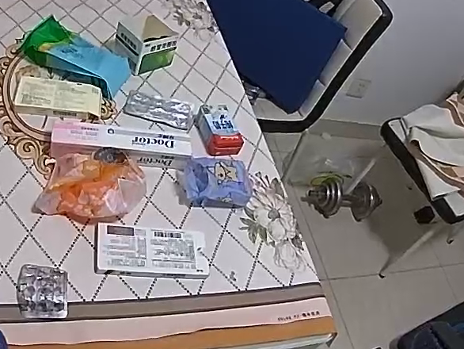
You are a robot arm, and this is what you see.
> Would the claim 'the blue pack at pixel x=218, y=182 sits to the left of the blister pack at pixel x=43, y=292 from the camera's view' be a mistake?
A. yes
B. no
A
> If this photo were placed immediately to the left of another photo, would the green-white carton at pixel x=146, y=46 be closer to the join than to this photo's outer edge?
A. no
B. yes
A
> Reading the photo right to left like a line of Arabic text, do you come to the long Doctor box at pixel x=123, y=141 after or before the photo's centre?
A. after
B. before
A
